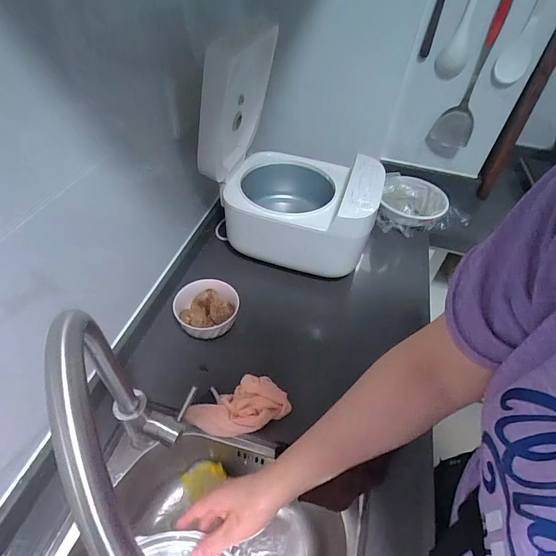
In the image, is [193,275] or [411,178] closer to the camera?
[193,275]

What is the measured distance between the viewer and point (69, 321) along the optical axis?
0.844 feet

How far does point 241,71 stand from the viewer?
62.2cm

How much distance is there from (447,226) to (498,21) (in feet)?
1.408

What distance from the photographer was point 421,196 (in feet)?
2.908

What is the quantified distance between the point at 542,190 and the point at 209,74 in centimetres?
60.6

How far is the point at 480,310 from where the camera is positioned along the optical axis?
0.300m

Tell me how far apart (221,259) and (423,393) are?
52.0 centimetres

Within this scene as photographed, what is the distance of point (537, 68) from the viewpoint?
2.520 ft

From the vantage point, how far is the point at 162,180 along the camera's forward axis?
719mm

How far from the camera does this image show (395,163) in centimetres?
96.5

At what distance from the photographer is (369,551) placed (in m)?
0.455

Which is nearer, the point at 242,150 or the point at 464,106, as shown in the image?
the point at 242,150

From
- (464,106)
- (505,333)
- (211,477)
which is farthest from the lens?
(464,106)

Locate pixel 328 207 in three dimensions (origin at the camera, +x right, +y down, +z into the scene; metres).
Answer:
(0.096, -0.133, 0.671)

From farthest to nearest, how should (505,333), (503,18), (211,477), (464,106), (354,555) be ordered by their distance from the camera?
(464,106) > (503,18) > (211,477) > (354,555) > (505,333)

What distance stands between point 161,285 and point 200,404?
0.890 feet

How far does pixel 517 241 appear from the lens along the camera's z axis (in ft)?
0.836

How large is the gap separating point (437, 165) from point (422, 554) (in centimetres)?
87.1

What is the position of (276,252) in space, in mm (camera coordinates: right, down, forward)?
(-3, -53, 734)

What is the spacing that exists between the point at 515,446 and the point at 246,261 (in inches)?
24.39

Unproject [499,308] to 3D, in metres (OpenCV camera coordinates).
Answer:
(0.173, 0.024, 0.277)

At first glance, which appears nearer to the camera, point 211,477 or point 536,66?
point 211,477
